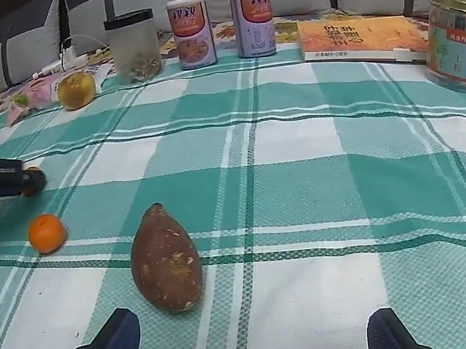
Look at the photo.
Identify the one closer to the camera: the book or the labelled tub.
the labelled tub
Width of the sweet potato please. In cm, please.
3.9cm
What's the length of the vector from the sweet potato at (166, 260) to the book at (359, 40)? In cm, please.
45.7cm
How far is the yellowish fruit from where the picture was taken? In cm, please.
44.2cm
